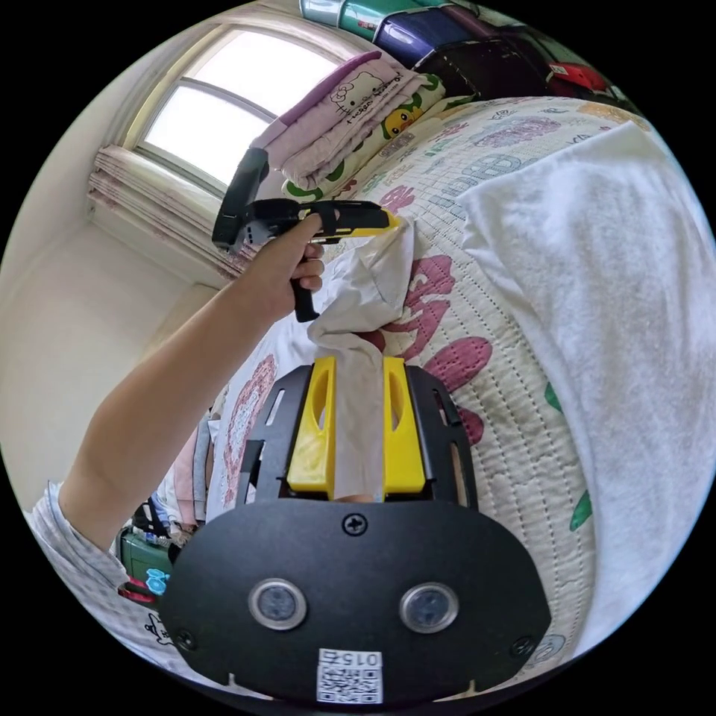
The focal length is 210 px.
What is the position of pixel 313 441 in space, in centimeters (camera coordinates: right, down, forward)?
(-1.5, 2.8, 7.4)

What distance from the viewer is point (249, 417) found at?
15.69 inches

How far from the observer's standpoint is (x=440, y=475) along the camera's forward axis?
0.06 metres

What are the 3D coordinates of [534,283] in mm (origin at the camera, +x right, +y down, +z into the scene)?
(104, -47, 91)

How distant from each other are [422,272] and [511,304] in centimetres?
13.3

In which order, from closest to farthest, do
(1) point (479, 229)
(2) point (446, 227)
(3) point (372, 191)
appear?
1. (1) point (479, 229)
2. (2) point (446, 227)
3. (3) point (372, 191)

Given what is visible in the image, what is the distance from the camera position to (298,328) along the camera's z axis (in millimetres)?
378

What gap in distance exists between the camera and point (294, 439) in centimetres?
7.4

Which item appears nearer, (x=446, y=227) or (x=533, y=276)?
(x=533, y=276)

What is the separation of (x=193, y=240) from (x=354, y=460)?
96.18 inches

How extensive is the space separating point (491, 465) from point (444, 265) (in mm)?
197

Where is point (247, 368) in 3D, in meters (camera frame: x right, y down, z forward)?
(-0.325, 0.012, 0.594)

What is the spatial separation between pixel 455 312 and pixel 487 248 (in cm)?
6.5

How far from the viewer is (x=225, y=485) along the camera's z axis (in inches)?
15.35

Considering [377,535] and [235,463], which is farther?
[235,463]

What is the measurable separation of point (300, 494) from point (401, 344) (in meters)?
0.18

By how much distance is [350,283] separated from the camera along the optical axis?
0.30 m

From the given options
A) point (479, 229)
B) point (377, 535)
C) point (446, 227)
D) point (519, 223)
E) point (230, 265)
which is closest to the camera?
point (377, 535)

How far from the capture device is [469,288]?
17.2 cm

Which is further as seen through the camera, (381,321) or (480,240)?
(381,321)

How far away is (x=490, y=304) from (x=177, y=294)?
2767 mm

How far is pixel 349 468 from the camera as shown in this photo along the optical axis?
191 millimetres

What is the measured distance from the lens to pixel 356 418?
0.693 ft
